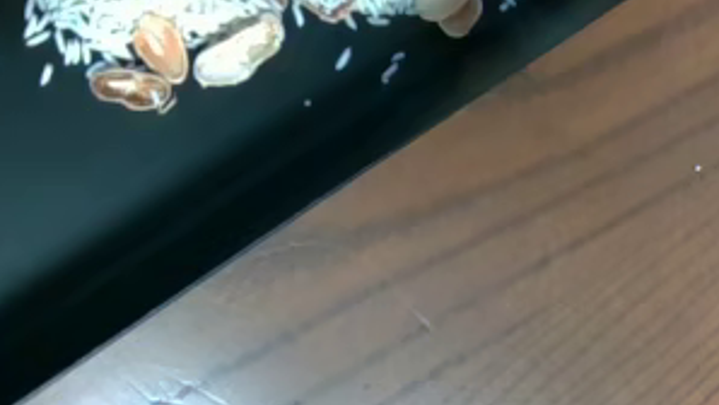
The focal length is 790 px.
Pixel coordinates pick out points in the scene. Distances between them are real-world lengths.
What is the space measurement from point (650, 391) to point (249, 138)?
0.17m

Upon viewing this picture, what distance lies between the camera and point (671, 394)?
27.7cm

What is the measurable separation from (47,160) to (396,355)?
0.12 metres

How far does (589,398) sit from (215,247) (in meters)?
0.14

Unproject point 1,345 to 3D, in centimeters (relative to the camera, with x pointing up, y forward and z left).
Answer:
(-4.1, 22.0, 10.3)

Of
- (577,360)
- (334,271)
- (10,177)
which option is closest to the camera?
(10,177)

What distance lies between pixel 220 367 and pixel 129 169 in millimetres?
66

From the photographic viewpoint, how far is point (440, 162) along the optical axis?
24.6 cm

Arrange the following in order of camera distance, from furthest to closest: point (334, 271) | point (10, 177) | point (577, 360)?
point (577, 360), point (334, 271), point (10, 177)

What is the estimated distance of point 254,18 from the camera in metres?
0.22

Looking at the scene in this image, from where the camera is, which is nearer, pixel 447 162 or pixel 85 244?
pixel 85 244

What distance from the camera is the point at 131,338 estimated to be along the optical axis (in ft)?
0.76

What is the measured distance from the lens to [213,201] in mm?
229

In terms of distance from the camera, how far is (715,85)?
26.6 cm

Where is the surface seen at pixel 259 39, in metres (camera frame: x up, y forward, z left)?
(0.045, 0.225, 0.028)

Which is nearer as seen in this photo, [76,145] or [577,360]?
[76,145]

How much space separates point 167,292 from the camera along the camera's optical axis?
0.643 ft

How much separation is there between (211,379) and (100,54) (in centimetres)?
10.1

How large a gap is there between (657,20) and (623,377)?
0.394 ft

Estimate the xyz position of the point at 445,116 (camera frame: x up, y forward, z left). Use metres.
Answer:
(0.021, 0.203, -0.022)

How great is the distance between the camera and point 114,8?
0.21 meters

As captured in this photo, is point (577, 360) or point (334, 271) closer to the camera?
point (334, 271)

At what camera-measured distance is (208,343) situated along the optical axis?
23.6 cm
